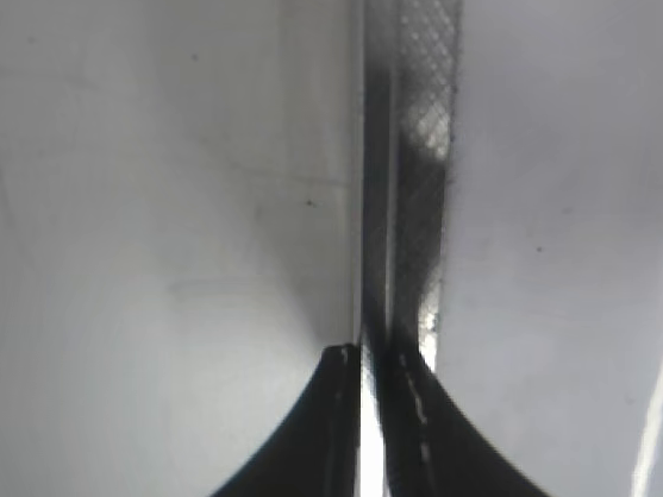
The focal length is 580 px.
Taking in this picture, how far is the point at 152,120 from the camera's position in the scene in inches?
4.20

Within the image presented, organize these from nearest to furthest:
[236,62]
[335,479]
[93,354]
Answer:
[335,479] < [236,62] < [93,354]

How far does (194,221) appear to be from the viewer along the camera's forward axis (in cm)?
11.5

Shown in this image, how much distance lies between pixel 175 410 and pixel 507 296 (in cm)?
7.7

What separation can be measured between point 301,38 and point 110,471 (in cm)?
10.6

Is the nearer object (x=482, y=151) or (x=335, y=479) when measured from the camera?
(x=335, y=479)

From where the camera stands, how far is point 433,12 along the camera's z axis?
0.319 ft

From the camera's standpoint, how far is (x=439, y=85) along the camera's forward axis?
0.334 feet

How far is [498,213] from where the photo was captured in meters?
0.112

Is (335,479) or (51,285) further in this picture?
(51,285)

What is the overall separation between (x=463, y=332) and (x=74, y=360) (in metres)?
0.082

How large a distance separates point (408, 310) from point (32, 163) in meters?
0.077

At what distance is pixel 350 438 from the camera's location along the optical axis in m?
0.098

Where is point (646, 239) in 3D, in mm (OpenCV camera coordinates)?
(63, -2, 116)

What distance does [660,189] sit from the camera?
0.113 m

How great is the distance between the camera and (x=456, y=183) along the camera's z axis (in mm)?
109

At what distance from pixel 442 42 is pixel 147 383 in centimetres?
9.3

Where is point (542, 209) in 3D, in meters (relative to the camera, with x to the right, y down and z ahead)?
(0.041, -0.007, 0.112)

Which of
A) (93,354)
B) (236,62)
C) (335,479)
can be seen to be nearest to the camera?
(335,479)

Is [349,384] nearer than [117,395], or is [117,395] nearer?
[349,384]

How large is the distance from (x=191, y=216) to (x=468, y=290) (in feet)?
0.187

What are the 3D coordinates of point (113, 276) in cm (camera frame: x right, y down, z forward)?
(-4.4, 0.6, 12.1)

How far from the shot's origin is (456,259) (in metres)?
0.115
